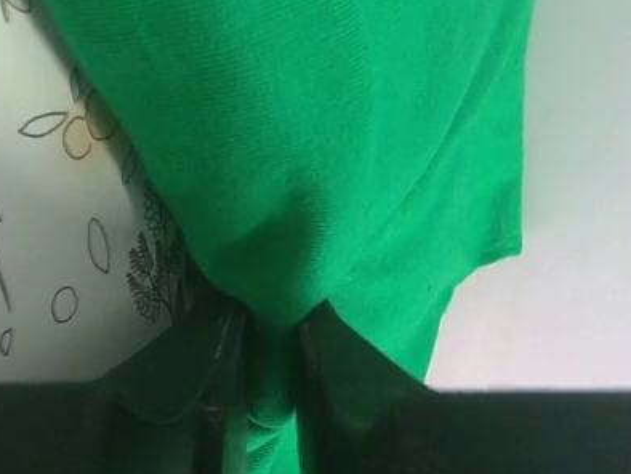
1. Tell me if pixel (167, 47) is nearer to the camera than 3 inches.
no
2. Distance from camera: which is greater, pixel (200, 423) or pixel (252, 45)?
pixel (252, 45)
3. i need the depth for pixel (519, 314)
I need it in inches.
12.5
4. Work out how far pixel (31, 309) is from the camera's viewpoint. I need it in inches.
3.8
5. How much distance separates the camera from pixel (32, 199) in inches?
3.6
